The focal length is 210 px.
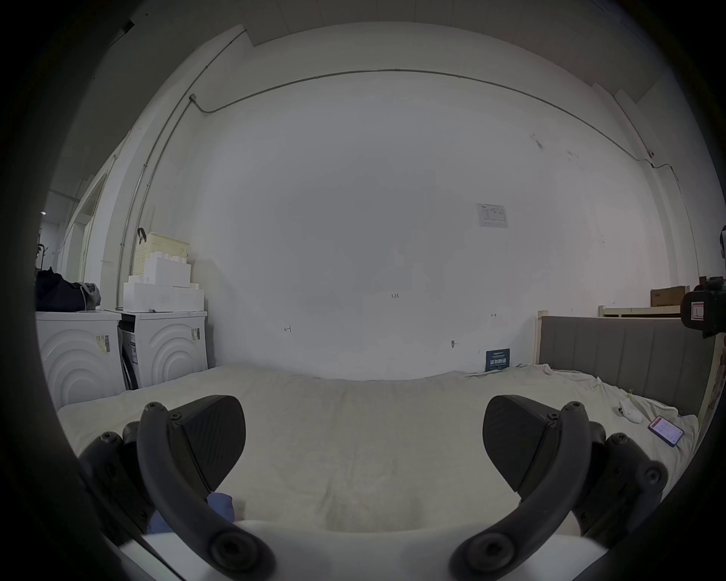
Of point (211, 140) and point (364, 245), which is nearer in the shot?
point (364, 245)

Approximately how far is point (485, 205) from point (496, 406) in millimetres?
1476

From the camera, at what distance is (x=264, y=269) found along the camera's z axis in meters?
1.294

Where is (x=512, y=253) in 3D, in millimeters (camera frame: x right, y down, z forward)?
(962, -246, 1158)

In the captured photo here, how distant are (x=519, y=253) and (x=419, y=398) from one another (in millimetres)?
1105

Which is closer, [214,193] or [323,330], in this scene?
[323,330]

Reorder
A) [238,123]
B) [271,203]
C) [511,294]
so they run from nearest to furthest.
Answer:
[511,294] < [271,203] < [238,123]

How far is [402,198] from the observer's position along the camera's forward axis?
1.242 metres

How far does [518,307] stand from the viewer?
3.717 feet

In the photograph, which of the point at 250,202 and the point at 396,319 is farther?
the point at 250,202

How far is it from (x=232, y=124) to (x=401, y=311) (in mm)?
2393

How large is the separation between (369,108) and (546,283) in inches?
73.73

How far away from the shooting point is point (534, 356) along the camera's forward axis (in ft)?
3.449

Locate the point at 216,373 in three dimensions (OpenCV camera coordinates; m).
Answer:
(-0.821, 0.461, 0.956)

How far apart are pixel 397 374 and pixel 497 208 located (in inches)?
48.95

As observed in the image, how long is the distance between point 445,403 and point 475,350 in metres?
0.538

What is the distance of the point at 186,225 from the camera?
140.8 centimetres

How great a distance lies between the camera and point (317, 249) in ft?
4.158

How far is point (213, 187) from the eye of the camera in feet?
4.596

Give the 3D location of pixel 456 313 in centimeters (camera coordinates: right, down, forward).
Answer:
(53.6, 12.6, 117.1)

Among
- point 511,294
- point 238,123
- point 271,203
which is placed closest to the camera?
point 511,294

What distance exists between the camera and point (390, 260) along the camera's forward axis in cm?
122.4

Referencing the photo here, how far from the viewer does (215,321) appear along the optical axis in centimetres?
130.7
